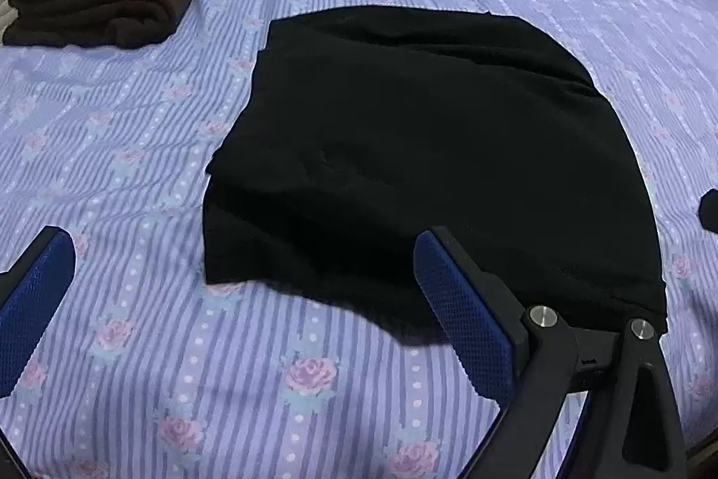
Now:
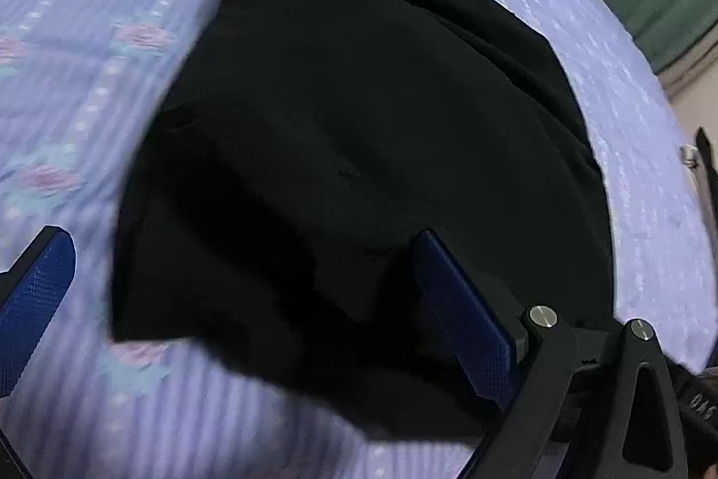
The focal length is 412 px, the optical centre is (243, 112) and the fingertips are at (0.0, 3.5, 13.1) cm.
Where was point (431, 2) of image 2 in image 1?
[407, 37]
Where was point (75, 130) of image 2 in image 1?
[180, 186]
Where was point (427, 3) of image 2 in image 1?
[404, 40]
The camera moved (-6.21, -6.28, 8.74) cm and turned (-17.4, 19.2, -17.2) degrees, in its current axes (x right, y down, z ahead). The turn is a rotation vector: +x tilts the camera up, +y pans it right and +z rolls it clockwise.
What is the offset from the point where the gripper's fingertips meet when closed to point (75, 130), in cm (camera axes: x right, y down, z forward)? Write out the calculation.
In image 1: (180, 186)
Lens distortion: small
Corrected for the turn = (180, 186) rotated by (17.4, -19.2, 17.2) degrees = (24, 14)
Parallax in y = 14 - 130 = -116 px
Pixels from centre = 14 - 112 = -98 px
Depth = (focal length * move down - pixels from centre * move ahead) / parallax = (412 * (-6.28) - (-98) * 8.74) / (-116) = (-2587.36 - (-856.52)) / (-116) = -1730.84 / (-116) = 14.9 cm
Right of the camera ~ -6.4 cm
Down from the camera ~ 0.7 cm
From the fingertips = (right, down, depth) - fingertips = (-6.4, 0.7, 14.9) - (0.0, 3.5, 13.1) = (-6.4, -2.8, 1.8) cm
Would the fingertips close on that exact spot? no
